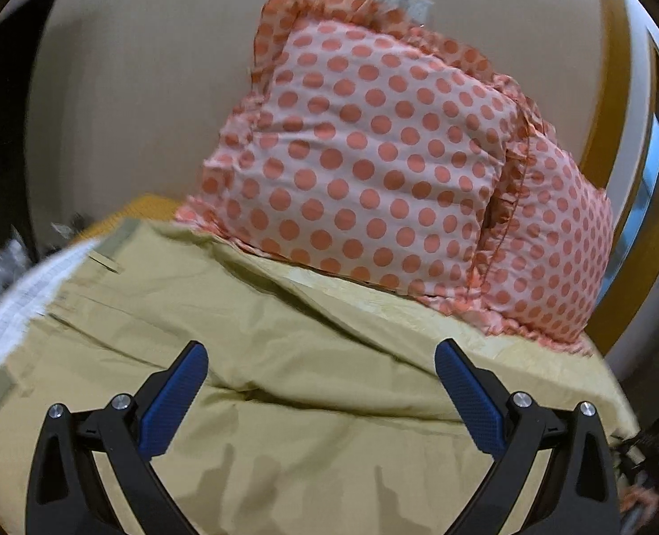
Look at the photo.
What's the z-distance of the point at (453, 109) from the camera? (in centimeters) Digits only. 33.7
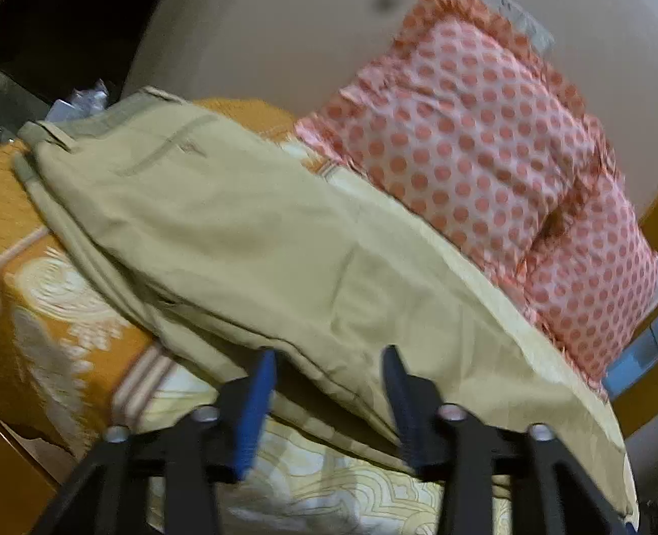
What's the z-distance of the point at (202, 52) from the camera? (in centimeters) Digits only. 57.2
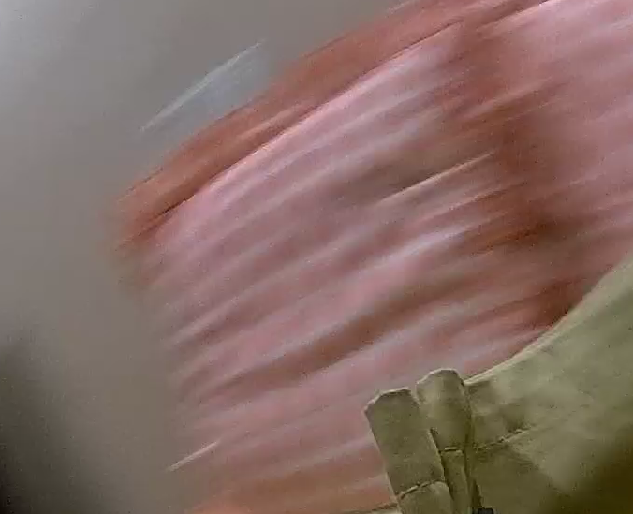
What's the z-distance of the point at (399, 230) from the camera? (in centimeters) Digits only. 50.0
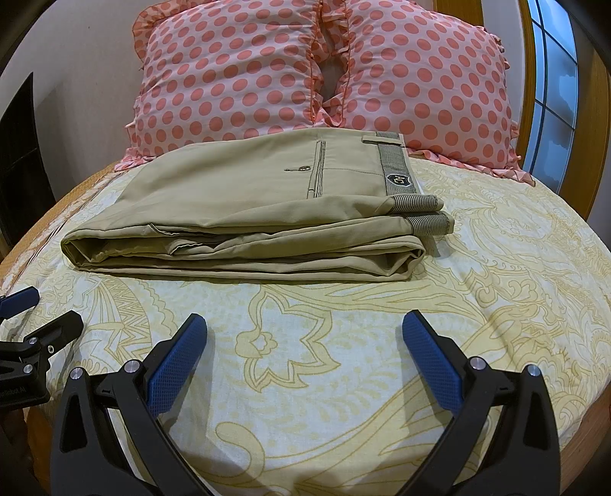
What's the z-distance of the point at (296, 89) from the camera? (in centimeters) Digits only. 36.7
